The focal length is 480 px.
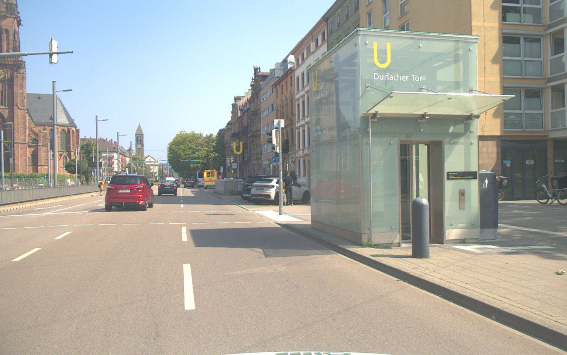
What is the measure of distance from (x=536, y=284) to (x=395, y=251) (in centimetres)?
309

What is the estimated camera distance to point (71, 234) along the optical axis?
41.2ft

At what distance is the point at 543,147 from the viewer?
25780 mm

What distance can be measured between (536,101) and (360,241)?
20553 mm

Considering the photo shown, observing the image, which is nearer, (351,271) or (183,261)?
(351,271)

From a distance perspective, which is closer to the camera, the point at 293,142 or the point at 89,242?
the point at 89,242

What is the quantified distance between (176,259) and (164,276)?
5.10 feet

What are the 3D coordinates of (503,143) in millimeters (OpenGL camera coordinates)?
(11469, 1596, -25325)

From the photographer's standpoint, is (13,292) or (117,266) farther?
(117,266)

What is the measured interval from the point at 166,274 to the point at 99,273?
105 cm

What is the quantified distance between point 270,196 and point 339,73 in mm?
15516

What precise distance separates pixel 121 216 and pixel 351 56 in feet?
37.7

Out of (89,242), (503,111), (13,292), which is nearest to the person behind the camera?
(13,292)

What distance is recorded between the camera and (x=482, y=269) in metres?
7.21

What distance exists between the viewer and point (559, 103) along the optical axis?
25.6m

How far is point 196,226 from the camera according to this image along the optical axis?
14430mm

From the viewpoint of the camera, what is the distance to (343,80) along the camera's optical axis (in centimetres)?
1069

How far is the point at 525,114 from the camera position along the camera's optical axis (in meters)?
25.6

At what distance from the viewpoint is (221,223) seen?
15513 mm

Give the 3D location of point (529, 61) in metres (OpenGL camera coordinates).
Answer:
(12.99, 5.79, -25.69)

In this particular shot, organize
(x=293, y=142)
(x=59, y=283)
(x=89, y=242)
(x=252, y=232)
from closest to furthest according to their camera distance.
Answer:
(x=59, y=283), (x=89, y=242), (x=252, y=232), (x=293, y=142)

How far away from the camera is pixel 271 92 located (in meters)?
79.0

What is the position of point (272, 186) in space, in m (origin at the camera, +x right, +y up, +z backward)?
(-0.86, -0.62, -26.12)
